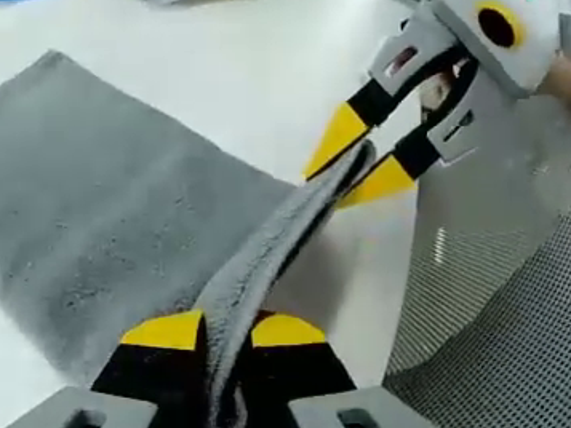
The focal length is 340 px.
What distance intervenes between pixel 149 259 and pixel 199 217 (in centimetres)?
4.6

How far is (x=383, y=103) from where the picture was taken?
183mm

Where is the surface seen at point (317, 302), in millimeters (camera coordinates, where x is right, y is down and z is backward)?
(21, 56, -210)

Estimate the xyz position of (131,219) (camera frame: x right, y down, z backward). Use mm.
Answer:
(-95, 6, -196)

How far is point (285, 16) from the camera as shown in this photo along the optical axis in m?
0.574

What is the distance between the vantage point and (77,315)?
0.147 meters

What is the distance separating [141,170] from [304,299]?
0.142m

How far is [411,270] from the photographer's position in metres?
0.255

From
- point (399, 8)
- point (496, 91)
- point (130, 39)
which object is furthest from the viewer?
point (399, 8)

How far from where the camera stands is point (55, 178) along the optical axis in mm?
190

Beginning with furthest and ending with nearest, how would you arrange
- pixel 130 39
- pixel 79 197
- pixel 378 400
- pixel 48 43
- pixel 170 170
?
1. pixel 130 39
2. pixel 48 43
3. pixel 170 170
4. pixel 79 197
5. pixel 378 400

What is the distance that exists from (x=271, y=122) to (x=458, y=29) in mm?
203

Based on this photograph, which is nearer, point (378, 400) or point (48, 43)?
point (378, 400)

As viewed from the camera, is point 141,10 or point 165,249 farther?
point 141,10

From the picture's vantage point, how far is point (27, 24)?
309mm

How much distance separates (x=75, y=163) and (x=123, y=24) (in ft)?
0.953

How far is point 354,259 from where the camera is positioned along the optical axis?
24.2cm

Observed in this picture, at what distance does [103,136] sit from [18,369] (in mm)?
182

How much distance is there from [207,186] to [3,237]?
144 mm

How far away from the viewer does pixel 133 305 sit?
16.3 centimetres

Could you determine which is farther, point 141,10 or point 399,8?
point 399,8

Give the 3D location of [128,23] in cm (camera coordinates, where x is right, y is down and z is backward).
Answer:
(-21.5, -26.3, -37.9)

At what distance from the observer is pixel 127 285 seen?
6.66 inches
